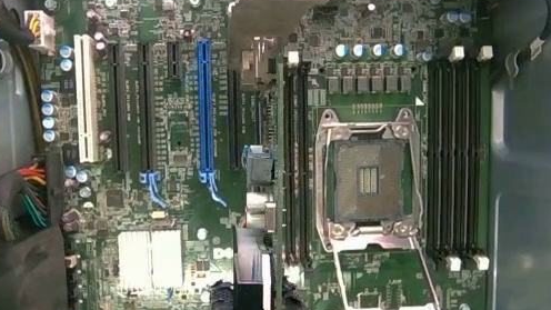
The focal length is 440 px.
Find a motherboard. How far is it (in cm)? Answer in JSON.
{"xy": [160, 136], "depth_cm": 31.1}
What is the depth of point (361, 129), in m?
0.312
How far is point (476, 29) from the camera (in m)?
0.311
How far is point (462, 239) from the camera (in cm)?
31.9
